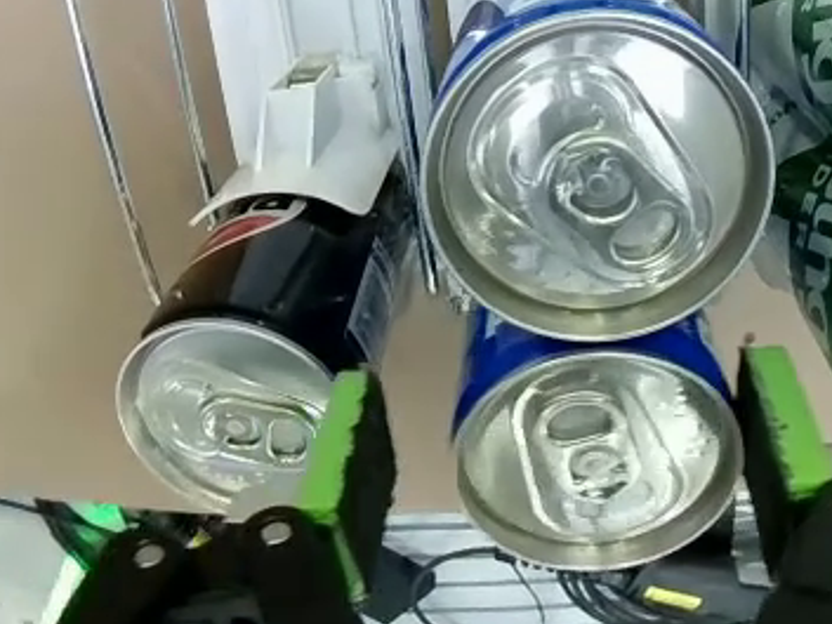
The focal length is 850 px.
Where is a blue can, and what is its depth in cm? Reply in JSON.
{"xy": [595, 469], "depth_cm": 14.4}
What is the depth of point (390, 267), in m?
0.216
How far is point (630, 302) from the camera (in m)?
0.134
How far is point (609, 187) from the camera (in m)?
0.125
